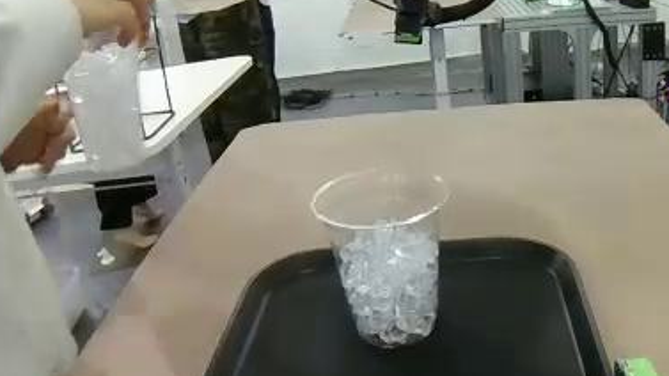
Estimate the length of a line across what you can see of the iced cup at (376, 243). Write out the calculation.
True size ~ 12.1 cm
Endpoints: (368, 342), (382, 172)
Size in the image = sqrt((382 - 368)**2 + (342 - 172)**2) = 171 px
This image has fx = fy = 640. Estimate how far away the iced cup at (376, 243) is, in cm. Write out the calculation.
Depth = focal length * true size / size in the image = 640 * 12.1 / 171 = 45.3 cm
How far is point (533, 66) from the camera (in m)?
2.83
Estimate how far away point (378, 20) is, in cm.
237.3
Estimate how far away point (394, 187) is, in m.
0.46
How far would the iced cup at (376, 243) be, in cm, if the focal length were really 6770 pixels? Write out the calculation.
Depth = focal length * true size / size in the image = 6770 * 12.1 / 171 = 479.0 cm
